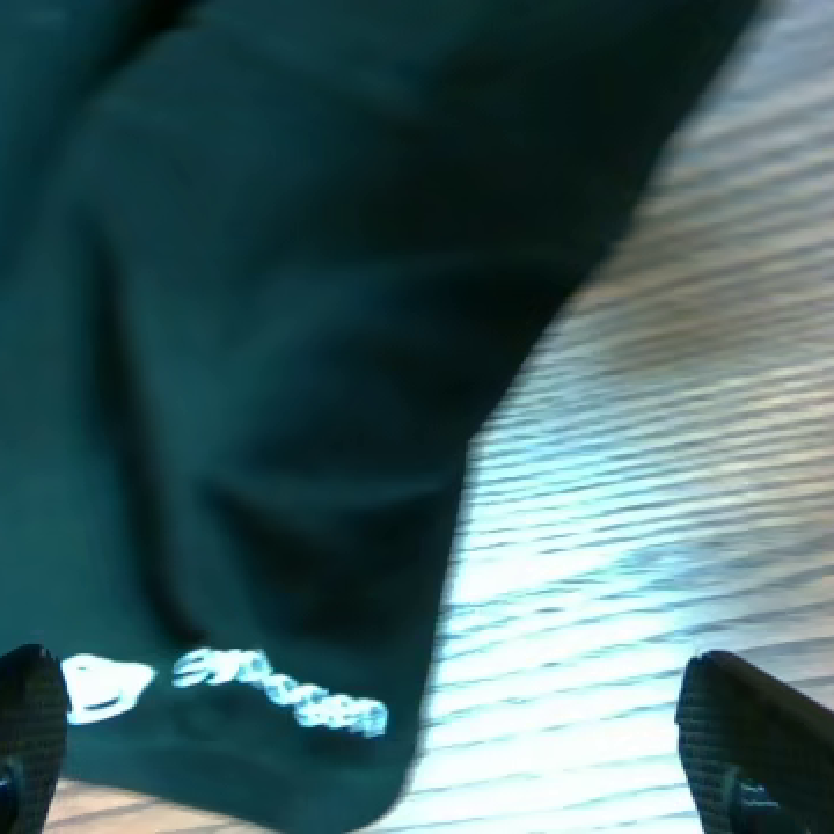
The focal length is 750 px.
Distance from the claw tips to the garment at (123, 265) is estimated at 9.0 cm.
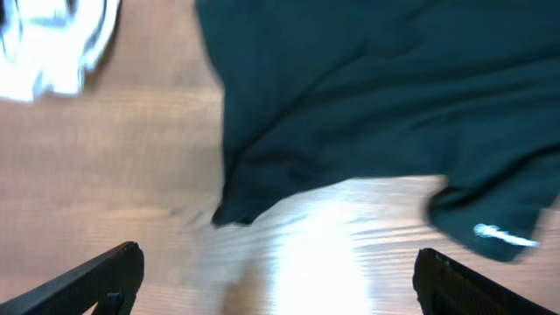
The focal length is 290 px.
Distance from the claw tips to the cloth at (55, 33) is estimated at 34.6 cm.
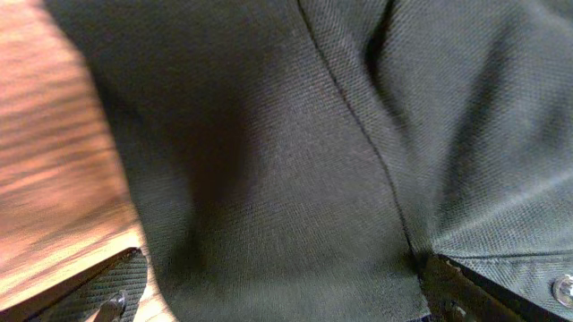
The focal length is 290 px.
Distance from the claw tips to the garment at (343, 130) is estimated at 5.0 cm.
